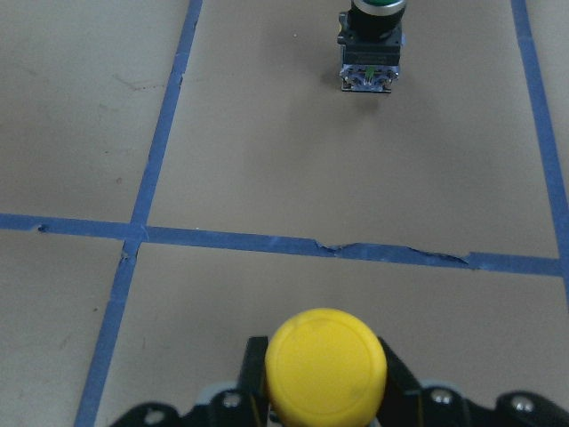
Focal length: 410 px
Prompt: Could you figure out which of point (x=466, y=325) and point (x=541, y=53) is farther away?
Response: point (x=541, y=53)

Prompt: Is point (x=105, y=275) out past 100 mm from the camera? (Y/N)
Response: Y

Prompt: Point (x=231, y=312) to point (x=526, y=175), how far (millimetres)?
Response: roughly 185 mm

